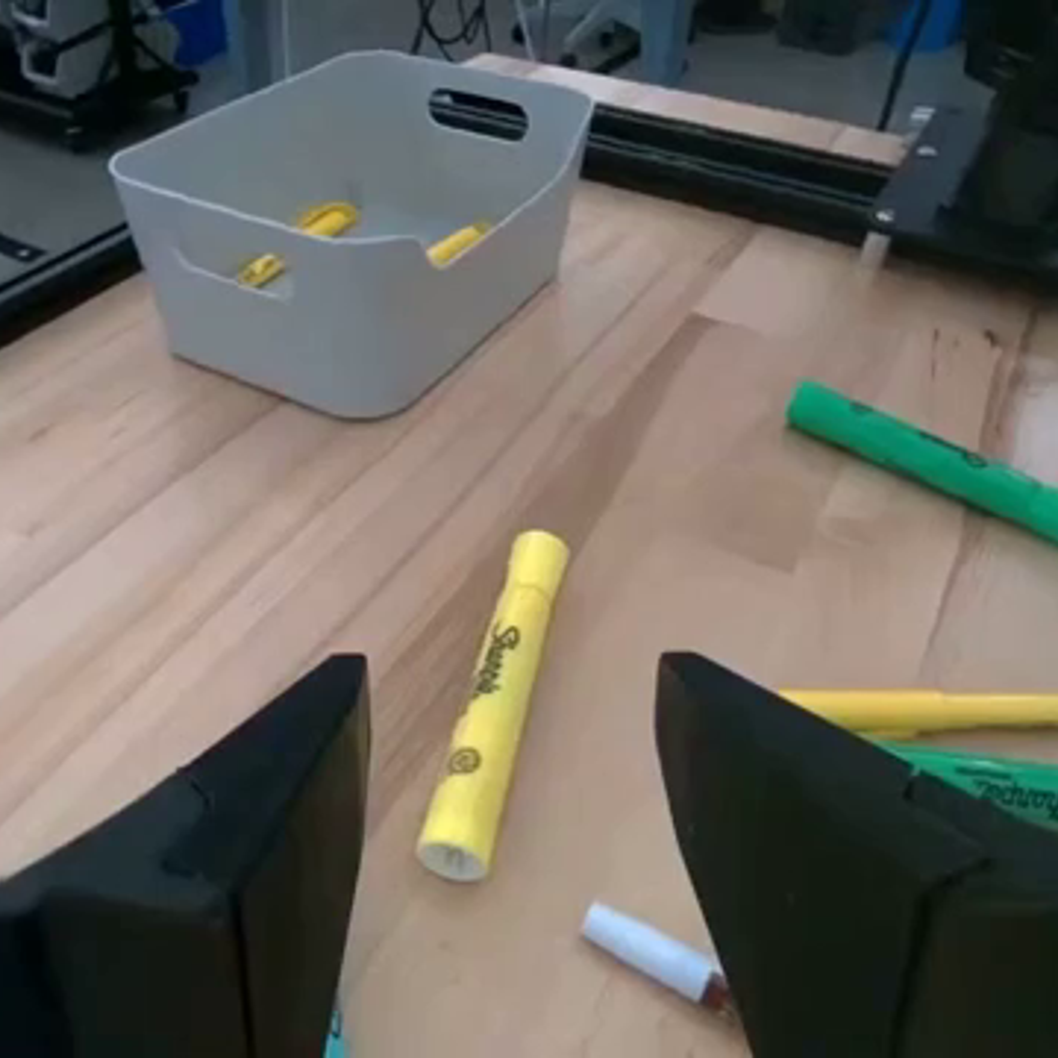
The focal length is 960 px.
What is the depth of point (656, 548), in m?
0.334
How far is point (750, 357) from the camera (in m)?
0.427
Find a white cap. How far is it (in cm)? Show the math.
Pixel: (624, 938)
Edges: (588, 916), (706, 982)
Size in the image = √((706 - 588)² + (982 - 916)²) = 135 px
Actual size ≈ 3.0 cm
Depth = focal length × actual size / size in the image = 960 × 3.0 / 135 = 21.3 cm
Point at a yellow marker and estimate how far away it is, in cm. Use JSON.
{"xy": [468, 797], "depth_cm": 24.1}
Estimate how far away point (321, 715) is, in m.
0.087
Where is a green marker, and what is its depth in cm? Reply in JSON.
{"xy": [906, 451], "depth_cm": 35.9}
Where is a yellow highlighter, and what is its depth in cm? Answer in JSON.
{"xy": [891, 715], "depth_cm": 27.2}
